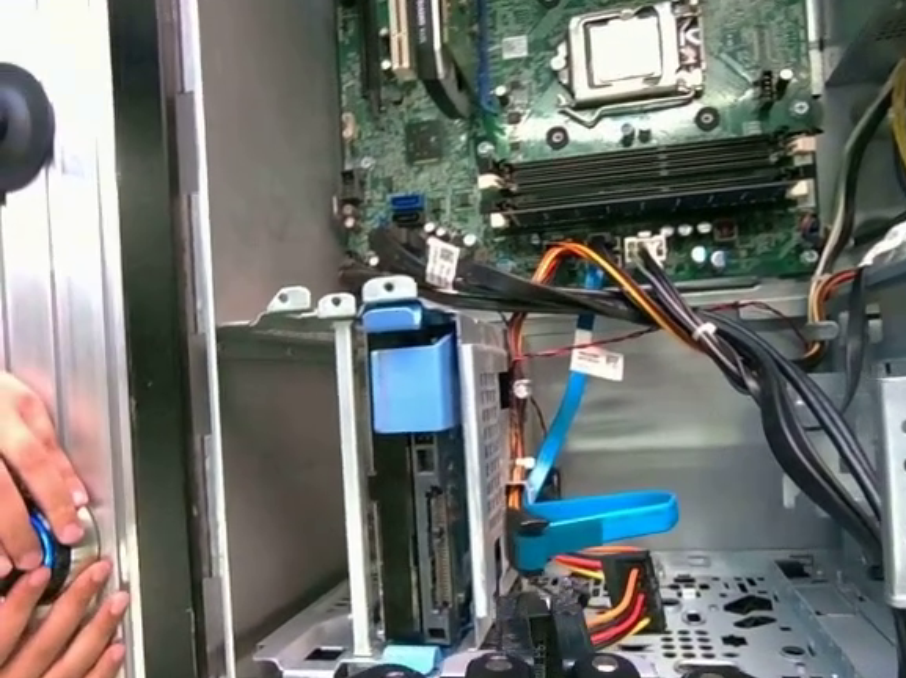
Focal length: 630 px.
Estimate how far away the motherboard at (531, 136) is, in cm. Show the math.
Physical size: about 24.0 cm
Edge pixels: (343, 136), (814, 136)
Size in the image = 814 - 343 = 471 px
Depth = focal length * physical size / size in the image = 630 * 24.0 / 471 = 32.1 cm
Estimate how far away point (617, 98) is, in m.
0.313
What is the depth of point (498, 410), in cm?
24.5
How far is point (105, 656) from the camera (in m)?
0.390
